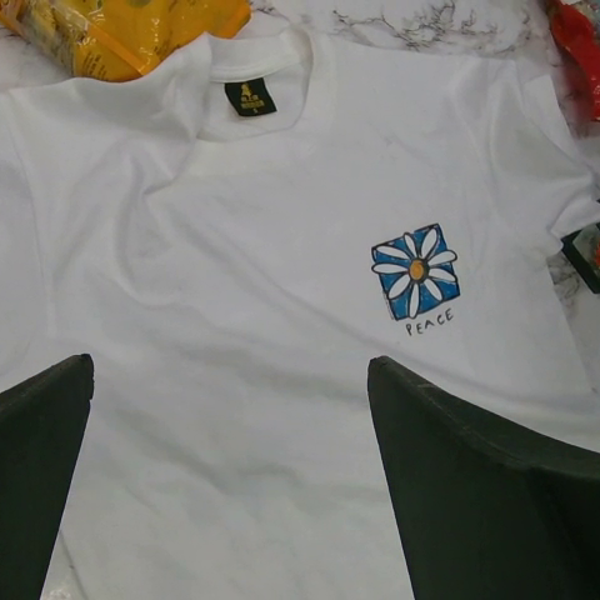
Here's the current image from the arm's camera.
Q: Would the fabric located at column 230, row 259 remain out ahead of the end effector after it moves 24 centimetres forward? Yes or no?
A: No.
